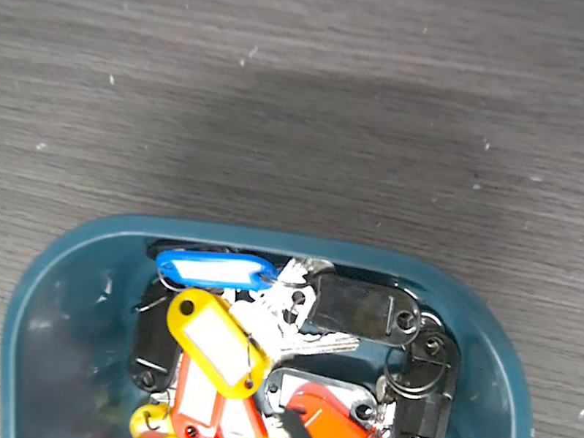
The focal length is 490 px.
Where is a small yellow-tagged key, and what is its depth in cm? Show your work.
Position in the image: (207, 332)
Edges: (179, 295), (255, 390)
Size in pixels = √((255 - 179)² + (390 - 295)²) = 122 px
True size ≈ 4.6 cm
Distance from the camera = focal length · true size / size in pixels = 490 · 4.6 / 122 = 18.5 cm
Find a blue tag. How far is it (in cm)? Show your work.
Position in the image: (193, 268)
Edges: (157, 267), (275, 274)
Size in pixels = √((275 - 157)² + (274 - 267)²) = 118 px
True size ≈ 4.3 cm
Distance from the camera = focal length · true size / size in pixels = 490 · 4.3 / 118 = 17.9 cm
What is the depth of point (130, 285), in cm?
18.7
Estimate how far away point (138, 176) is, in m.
0.212
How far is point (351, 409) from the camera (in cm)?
19.8
